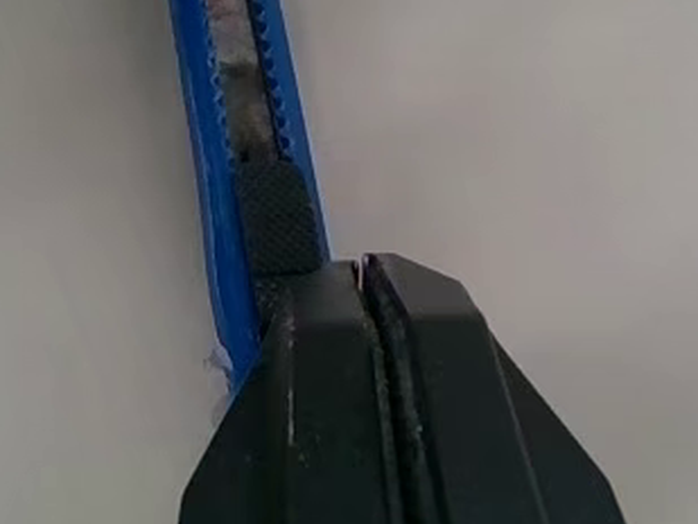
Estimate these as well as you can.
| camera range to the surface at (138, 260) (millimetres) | 113 |
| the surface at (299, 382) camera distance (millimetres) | 69 |
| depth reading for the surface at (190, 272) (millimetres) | 113 |
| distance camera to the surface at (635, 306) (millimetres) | 119 |
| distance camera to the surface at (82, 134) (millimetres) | 118 |
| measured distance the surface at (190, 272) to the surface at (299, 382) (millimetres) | 48 |
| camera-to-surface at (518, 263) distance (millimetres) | 119 |
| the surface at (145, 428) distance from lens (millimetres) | 106 |
